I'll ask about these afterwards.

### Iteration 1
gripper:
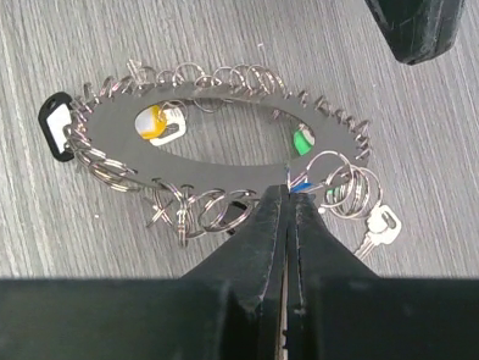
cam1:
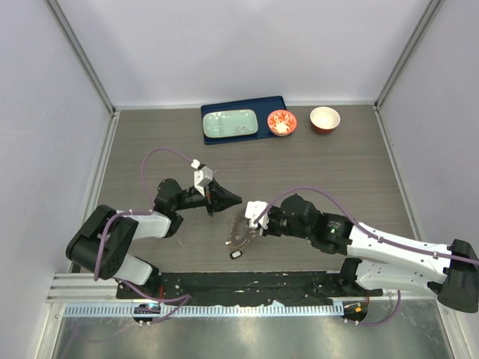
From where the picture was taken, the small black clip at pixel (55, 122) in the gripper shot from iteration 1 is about 27.1 cm away.

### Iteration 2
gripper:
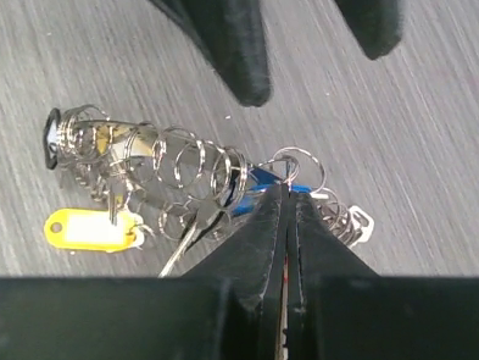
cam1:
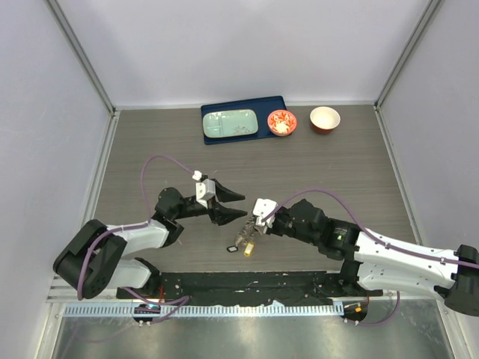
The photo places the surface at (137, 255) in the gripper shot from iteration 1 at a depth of 27.9 cm.
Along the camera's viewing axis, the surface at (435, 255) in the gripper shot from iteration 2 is 34.1 cm out.
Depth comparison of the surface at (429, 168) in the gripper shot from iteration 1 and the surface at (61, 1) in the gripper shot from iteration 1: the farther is the surface at (429, 168) in the gripper shot from iteration 1.
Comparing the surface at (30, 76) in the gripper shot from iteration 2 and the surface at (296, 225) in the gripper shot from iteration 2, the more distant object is the surface at (30, 76) in the gripper shot from iteration 2.
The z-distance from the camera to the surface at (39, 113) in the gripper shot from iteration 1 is 27.0 cm.
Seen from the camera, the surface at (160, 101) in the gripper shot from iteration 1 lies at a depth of 27.9 cm.
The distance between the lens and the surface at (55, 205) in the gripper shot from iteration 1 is 27.0 cm.
